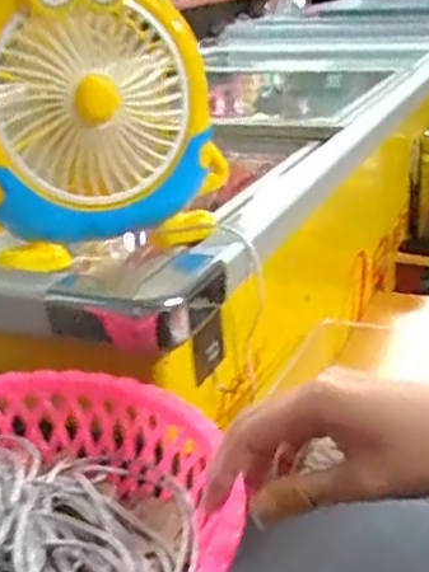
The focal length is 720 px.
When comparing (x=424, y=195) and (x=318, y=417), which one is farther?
(x=424, y=195)

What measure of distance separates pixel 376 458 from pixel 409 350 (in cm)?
117.2

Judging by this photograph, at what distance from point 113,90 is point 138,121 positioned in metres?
0.04

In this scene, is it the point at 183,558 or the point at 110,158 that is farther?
the point at 110,158

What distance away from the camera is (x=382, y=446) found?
1.011ft

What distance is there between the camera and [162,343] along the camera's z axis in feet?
1.94

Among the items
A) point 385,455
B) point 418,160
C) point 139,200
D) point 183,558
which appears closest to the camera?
point 385,455

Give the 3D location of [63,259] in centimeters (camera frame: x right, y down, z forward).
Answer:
(-15.0, -2.5, 71.9)

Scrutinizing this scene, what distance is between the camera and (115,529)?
43.4 cm

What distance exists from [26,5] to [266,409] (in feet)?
1.53

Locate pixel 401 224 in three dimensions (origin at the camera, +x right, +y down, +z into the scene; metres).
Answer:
(0.425, -0.139, 1.636)

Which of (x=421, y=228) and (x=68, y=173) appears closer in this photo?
(x=68, y=173)

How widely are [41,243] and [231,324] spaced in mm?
200

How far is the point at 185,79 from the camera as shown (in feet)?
2.33

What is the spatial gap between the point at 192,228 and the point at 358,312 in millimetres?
658

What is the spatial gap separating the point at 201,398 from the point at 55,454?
193 mm

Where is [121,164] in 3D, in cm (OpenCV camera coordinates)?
(-9.0, -11.6, 70.6)

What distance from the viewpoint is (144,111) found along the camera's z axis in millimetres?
702

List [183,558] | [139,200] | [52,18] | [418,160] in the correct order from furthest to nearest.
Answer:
[418,160], [139,200], [52,18], [183,558]

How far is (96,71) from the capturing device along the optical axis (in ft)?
2.19

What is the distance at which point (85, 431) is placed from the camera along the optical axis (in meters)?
0.54

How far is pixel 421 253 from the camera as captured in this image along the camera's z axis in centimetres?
162.8

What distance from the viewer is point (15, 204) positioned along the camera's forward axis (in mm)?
668
